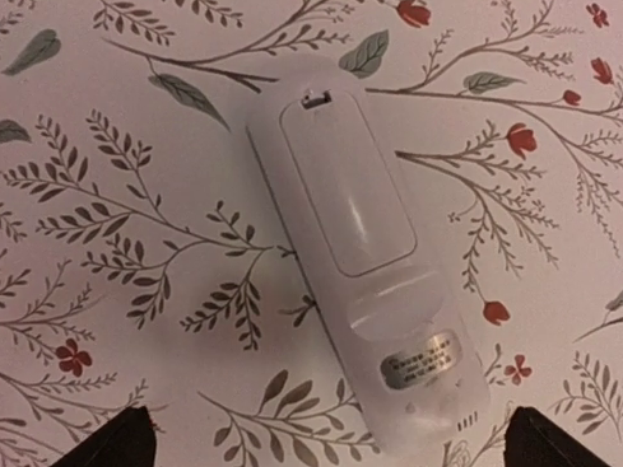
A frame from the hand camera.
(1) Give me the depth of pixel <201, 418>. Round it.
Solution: Somewhere near 15 cm.
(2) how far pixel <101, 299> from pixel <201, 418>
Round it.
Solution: approx 6 cm
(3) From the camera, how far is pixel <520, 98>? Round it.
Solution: Looks like 17 cm.
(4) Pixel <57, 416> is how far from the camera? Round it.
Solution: Roughly 14 cm.
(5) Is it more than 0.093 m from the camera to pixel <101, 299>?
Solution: Yes
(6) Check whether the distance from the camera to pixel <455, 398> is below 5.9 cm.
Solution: No
